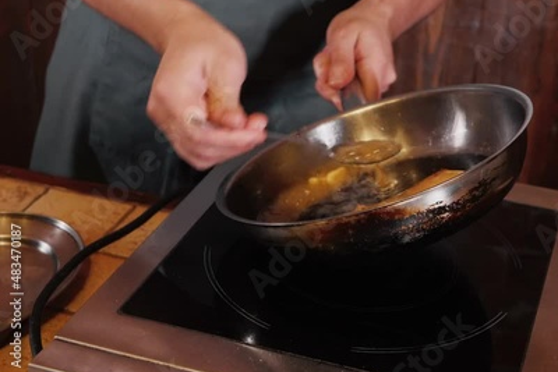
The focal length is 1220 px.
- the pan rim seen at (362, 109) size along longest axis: 9.8 inches
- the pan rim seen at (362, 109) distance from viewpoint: 38.9 inches
